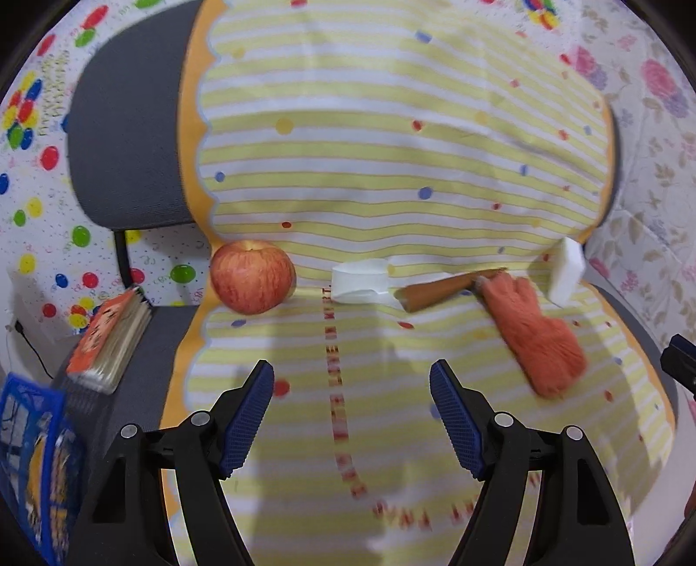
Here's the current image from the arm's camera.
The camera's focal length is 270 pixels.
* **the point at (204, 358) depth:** 0.20 meters
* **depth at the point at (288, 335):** 0.23 meters
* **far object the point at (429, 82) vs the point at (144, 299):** the point at (144, 299)
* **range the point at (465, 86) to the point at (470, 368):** 0.26 meters
